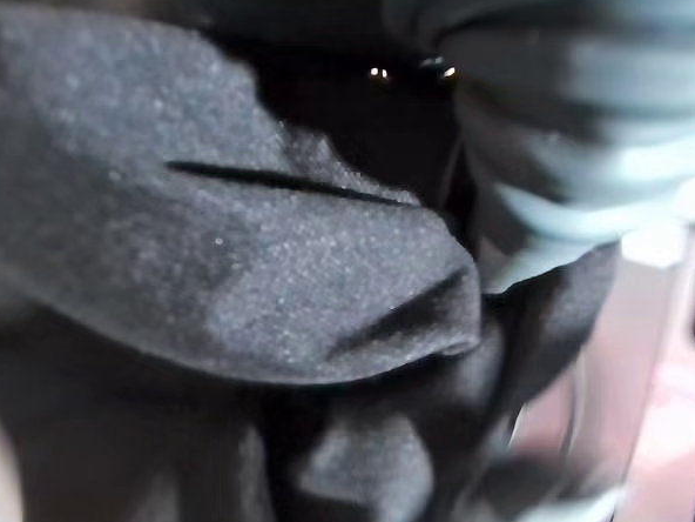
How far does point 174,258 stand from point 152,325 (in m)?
0.014

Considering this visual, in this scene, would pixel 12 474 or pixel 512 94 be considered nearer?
pixel 512 94

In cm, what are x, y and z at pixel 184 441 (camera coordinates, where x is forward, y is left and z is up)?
(8.5, 3.8, -4.2)

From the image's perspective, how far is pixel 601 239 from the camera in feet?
0.218

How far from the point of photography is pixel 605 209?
0.204ft

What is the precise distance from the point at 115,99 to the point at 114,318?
3.8 centimetres

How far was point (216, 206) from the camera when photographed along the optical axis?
0.218ft

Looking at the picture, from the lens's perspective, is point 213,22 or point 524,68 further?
point 213,22

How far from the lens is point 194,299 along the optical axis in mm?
68

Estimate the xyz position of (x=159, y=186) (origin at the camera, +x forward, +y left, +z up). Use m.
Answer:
(0.066, 0.033, 0.013)

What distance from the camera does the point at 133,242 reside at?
0.223 feet

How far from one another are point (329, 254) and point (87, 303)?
4.5 cm

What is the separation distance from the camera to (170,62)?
0.226ft

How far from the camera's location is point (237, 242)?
0.221ft

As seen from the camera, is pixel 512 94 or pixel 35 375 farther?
pixel 35 375

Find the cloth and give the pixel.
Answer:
(209,280)

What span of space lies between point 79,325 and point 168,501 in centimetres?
4.4

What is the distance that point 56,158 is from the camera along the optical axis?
64 millimetres
